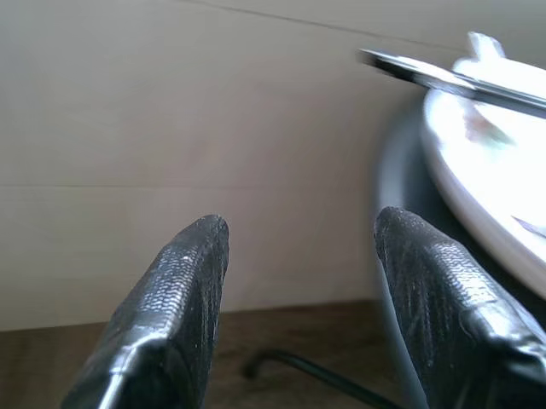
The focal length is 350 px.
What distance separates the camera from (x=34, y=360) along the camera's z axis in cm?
84.7

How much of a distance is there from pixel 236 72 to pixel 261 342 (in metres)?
0.667

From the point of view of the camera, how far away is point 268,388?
790 millimetres

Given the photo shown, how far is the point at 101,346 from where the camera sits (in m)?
0.057

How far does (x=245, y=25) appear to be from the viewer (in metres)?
0.327

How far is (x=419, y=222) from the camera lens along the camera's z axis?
0.284 ft

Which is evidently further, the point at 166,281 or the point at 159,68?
the point at 159,68

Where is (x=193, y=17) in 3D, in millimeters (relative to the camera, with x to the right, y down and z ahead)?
(-73, -167, 314)

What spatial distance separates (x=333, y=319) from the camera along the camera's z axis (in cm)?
87.2

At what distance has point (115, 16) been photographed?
0.303 meters

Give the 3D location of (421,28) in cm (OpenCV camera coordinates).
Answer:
(15.0, -17.5, 35.0)

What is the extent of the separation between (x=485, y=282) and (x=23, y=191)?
536 millimetres

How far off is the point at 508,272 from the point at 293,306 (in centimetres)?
74.3

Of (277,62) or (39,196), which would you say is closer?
(277,62)

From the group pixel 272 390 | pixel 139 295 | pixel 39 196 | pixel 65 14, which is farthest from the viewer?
pixel 272 390

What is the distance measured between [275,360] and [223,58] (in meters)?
0.699

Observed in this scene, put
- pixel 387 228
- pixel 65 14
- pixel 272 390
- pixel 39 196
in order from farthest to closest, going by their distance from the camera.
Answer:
1. pixel 272 390
2. pixel 39 196
3. pixel 65 14
4. pixel 387 228

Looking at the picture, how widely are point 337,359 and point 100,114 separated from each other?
28.91 inches

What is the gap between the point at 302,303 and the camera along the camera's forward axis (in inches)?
34.70

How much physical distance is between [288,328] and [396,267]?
817 millimetres

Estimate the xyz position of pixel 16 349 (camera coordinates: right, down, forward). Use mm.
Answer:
(-633, 368, 851)

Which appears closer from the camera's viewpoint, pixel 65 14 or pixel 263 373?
pixel 65 14

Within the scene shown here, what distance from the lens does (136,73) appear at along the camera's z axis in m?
0.346
